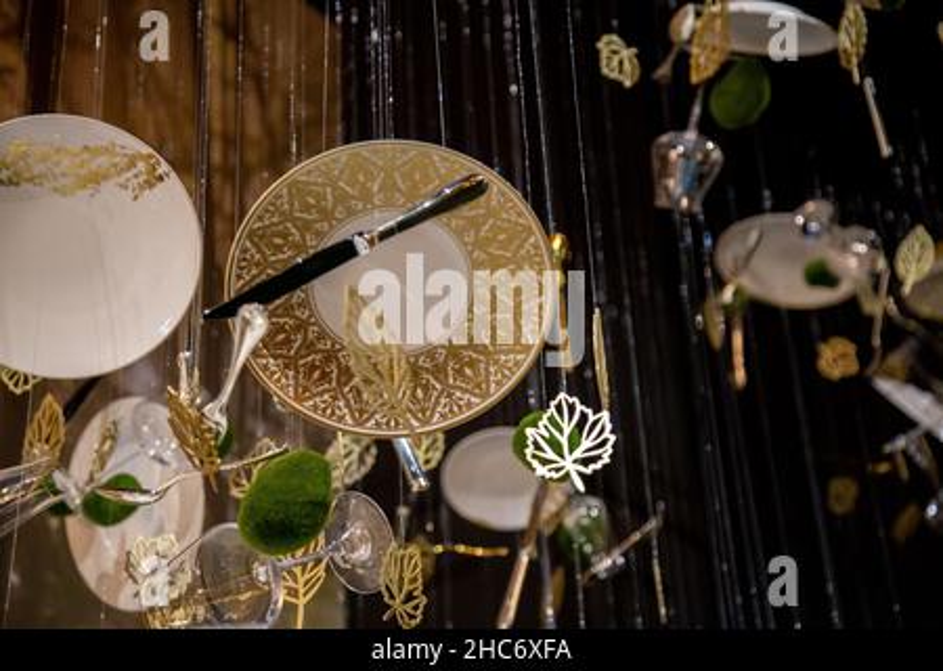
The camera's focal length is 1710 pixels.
(1) Estimate the camera's range to the green moss ball at (286, 504).
A. 1.36 metres
B. 0.77 metres
Solution: A
(2) How far away from the viewer does the white ceramic plate at (141, 523) sit?
A. 3.01 metres
B. 1.59 metres
C. 0.84 metres
D. 5.71 metres
Solution: B
(3) How far from the fork at (177, 481) is the gold leaf ornament at (564, 443)?
A. 0.34 metres
B. 0.60 metres
C. 0.19 metres
D. 1.06 metres
Solution: A
(4) Find the depth of the gold leaf ornament at (564, 443).
A. 2.12 metres
B. 1.46 metres
Solution: B
(5) What depth does the camera see the fork at (177, 481) at?
A. 2.67 metres
B. 1.48 metres
Solution: B
(6) Is the surface at (374, 68) more than 4 metres from where the picture was taken?
A. Yes
B. No
Solution: B
(7) the depth at the wine glass at (256, 575)?
A. 1.43 metres
B. 3.09 metres
Solution: A
